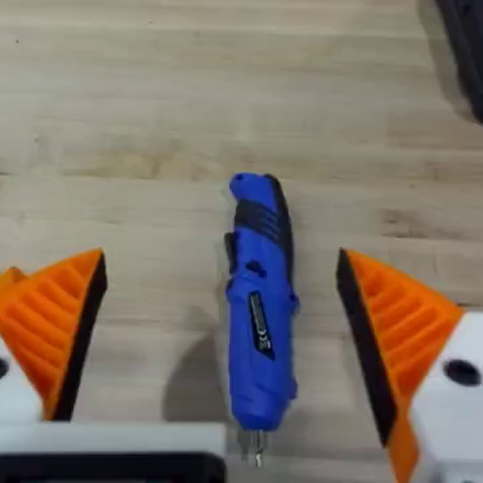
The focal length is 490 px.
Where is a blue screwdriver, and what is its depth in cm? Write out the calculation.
Pixel: (259, 242)
Edge pixels: (258, 175), (266, 434)
Span in pixels = sqrt((266 - 258)**2 + (434 - 175)**2) = 259 px
Physical span ~ 20.1 cm
Depth = focal length * physical span / span in pixels = 490 * 20.1 / 259 = 38.0 cm
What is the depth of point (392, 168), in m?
0.455
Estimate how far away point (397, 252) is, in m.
0.424
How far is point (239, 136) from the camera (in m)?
0.471
